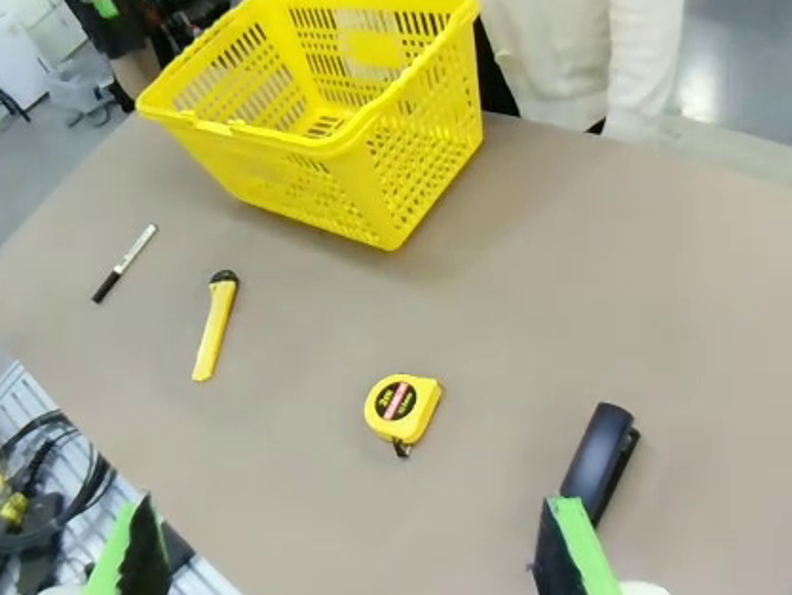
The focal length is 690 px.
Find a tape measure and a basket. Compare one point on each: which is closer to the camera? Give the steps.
Tape measure: pixel (399, 407), depth ≈ 58.3 cm
Basket: pixel (327, 101), depth ≈ 89.0 cm
Comparison: 58.3 < 89.0
Closer: tape measure
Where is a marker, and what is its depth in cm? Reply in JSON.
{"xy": [145, 236], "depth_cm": 102.6}
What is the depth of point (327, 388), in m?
0.699
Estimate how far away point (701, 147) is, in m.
1.707
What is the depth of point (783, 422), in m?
0.442
